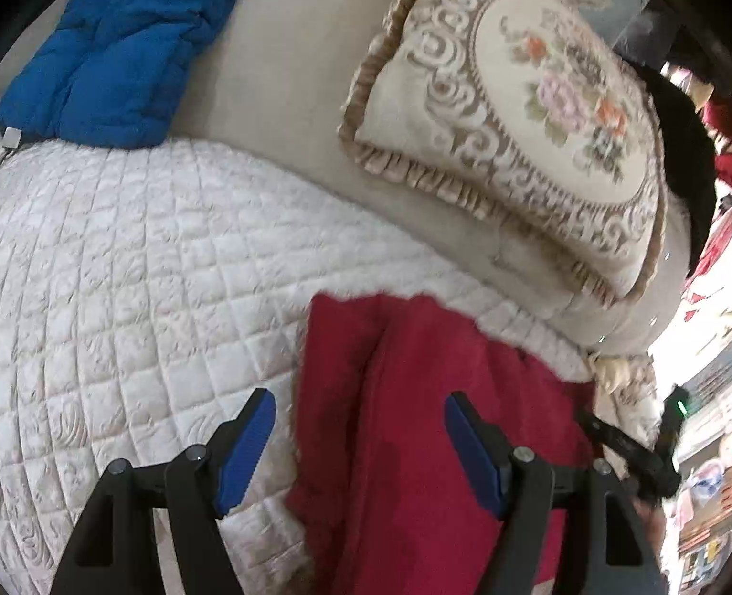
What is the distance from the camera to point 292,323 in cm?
21.6

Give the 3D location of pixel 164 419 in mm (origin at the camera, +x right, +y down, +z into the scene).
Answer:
(-119, 70, 131)

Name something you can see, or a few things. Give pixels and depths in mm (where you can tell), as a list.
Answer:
- embroidered floral cushion (537, 134): 214 mm
- blue padded jacket (108, 63)
- dark red garment (418, 421)

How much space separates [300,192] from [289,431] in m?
0.281

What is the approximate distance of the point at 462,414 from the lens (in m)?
0.091

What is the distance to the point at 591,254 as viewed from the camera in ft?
0.893

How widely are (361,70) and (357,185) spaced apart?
158mm

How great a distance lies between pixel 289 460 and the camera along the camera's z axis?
0.503ft

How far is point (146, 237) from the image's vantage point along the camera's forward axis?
0.638 feet

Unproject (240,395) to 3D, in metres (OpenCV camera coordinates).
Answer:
(-0.079, 0.061, 0.165)

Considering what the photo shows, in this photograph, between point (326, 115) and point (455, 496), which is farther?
point (326, 115)

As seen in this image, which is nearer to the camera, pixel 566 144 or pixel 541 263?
pixel 566 144

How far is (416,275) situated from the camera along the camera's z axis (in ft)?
1.067

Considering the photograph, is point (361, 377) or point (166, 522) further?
point (361, 377)

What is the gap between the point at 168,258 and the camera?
7.69 inches

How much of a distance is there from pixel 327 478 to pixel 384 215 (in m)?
0.327

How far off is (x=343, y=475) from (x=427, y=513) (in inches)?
2.18

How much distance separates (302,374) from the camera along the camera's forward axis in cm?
17.0
